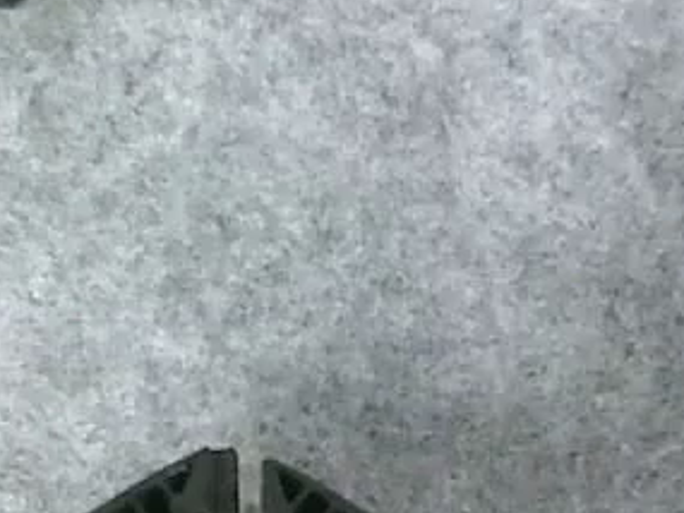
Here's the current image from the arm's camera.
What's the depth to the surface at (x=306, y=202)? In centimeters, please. The surface at (x=306, y=202) has a depth from the camera of 14.4 cm.
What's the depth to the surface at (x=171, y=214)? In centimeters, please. The surface at (x=171, y=214) has a depth from the camera of 14.4 cm.
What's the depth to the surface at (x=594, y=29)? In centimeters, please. The surface at (x=594, y=29) has a depth from the camera of 14.7 cm.
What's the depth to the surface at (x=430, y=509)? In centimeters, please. The surface at (x=430, y=509) has a depth from the camera of 13.7 cm.
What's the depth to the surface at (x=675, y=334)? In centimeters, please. The surface at (x=675, y=334) has a depth from the camera of 14.1 cm.
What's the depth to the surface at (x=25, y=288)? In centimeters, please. The surface at (x=25, y=288) has a depth from the camera of 14.2 cm.
